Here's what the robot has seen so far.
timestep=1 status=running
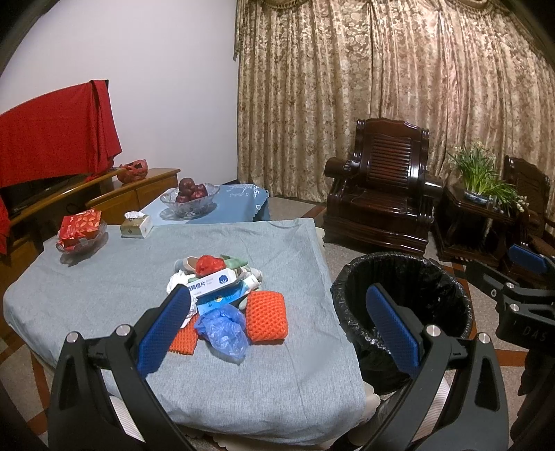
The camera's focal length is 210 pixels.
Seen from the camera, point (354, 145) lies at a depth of 6 ft.
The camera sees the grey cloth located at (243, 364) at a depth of 1 ft.
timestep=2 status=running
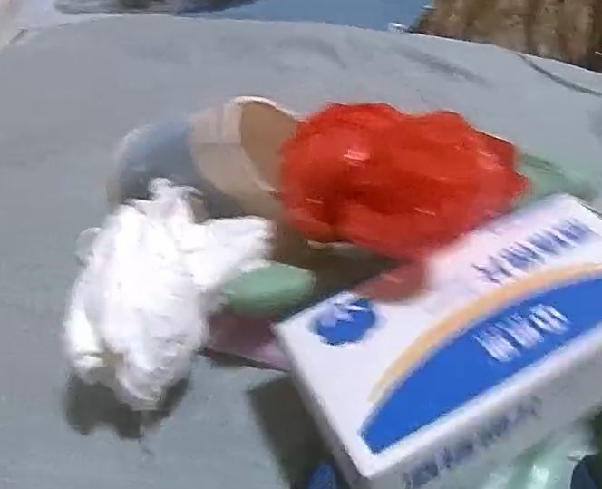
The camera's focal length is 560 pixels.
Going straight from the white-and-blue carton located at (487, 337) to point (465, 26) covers 7 ft.
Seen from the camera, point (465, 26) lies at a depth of 7 ft.
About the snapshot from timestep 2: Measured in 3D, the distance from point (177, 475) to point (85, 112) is 1 ft.
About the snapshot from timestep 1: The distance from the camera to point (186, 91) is 6 ft.
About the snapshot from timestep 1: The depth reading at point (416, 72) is 4 ft.
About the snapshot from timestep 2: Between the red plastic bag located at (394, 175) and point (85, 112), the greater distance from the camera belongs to point (85, 112).
